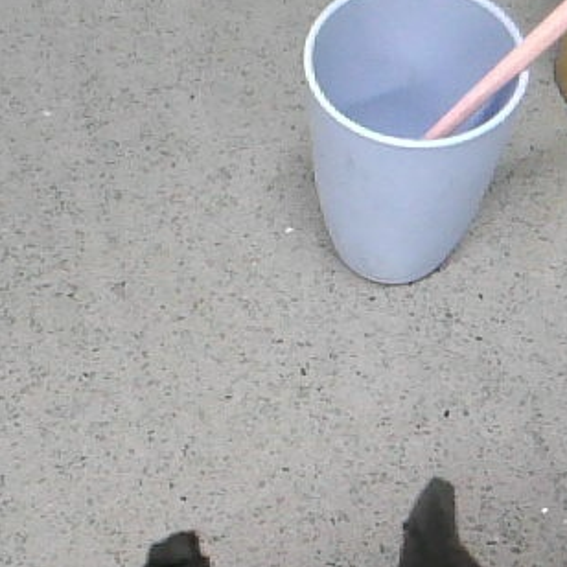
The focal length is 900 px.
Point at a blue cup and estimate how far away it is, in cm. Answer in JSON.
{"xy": [402, 166], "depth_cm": 30.7}
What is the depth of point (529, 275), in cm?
40.2
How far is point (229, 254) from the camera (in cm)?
40.5
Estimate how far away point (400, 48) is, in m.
0.35
